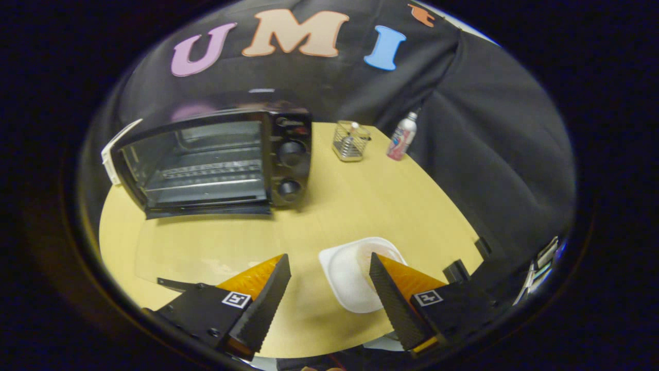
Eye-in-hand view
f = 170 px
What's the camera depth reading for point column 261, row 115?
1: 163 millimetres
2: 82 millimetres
1: 163 millimetres
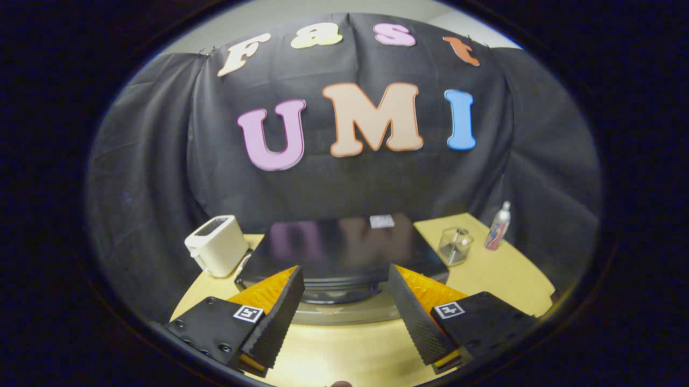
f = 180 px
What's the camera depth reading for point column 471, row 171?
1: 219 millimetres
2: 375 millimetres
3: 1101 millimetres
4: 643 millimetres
4: 643 millimetres
